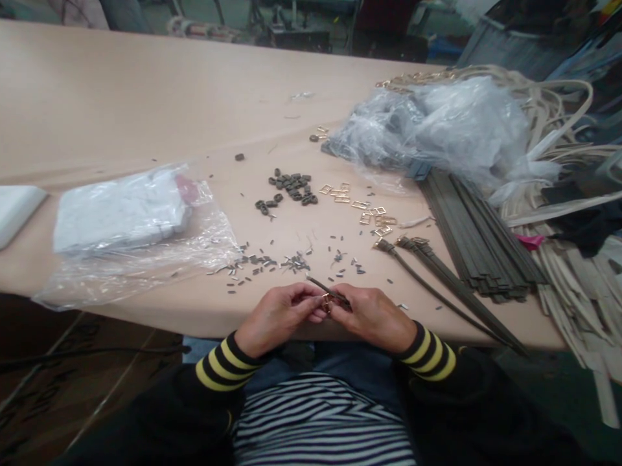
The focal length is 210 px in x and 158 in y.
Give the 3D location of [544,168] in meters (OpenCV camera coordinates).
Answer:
(0.421, -0.153, 0.355)

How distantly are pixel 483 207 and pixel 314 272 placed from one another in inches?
13.18

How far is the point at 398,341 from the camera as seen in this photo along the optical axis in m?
0.19

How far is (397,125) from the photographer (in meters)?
0.40

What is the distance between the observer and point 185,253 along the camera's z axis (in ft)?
1.06

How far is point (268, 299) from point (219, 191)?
0.977 feet

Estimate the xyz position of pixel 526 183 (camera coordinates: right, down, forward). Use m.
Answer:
(0.386, -0.118, 0.355)

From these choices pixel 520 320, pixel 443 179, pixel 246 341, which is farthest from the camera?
pixel 443 179

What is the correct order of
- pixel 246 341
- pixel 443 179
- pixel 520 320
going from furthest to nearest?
pixel 443 179, pixel 520 320, pixel 246 341

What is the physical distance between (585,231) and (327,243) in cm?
36.3

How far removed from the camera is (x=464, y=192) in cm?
37.6

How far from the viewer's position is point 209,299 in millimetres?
285

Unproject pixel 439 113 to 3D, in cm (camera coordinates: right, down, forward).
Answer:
(23.8, -29.1, 37.5)

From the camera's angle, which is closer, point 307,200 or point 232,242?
point 232,242

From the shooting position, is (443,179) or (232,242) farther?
(443,179)

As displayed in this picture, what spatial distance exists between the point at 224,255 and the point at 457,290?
0.36 metres

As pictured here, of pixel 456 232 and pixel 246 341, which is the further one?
pixel 456 232

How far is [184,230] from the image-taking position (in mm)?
350

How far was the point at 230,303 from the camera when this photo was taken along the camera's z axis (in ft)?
0.93

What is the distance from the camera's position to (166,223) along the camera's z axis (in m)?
0.31

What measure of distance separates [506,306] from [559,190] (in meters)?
0.27

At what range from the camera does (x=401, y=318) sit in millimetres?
206

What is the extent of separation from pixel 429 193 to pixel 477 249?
0.549 feet
